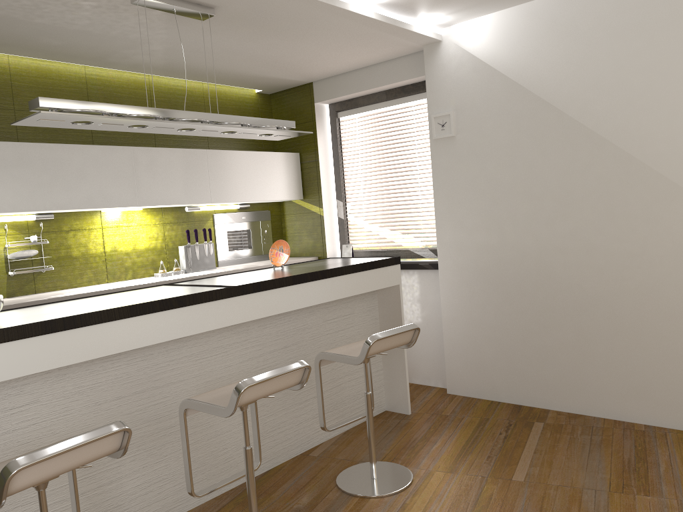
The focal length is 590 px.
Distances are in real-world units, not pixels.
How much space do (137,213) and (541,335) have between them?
315 cm

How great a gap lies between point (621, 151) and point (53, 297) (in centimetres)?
363

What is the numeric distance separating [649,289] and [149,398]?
2.94 meters

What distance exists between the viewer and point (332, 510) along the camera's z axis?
116 inches

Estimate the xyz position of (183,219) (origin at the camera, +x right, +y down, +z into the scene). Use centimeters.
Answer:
(-132, -30, 493)

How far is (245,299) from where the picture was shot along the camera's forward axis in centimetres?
309

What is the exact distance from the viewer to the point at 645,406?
3682 mm

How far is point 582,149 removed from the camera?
377cm

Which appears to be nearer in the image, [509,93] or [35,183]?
[35,183]

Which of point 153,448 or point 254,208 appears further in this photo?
point 254,208

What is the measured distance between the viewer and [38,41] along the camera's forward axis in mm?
3643

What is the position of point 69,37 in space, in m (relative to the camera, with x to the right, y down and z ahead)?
(-1.66, -1.33, 3.60)

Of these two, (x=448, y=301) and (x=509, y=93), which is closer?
(x=509, y=93)

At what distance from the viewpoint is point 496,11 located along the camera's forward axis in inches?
159

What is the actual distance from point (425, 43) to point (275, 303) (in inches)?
92.5

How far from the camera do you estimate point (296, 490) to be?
3.18 metres

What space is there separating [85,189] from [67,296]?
738mm

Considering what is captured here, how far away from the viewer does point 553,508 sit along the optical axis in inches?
110

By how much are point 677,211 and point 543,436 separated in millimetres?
1560

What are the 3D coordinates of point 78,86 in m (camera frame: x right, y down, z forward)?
(-1.90, -1.23, 4.28)

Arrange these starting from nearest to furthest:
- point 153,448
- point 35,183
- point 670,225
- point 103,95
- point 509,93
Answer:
point 153,448, point 670,225, point 35,183, point 509,93, point 103,95

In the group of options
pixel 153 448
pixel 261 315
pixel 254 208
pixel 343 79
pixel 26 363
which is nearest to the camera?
pixel 26 363

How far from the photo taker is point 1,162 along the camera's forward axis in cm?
358
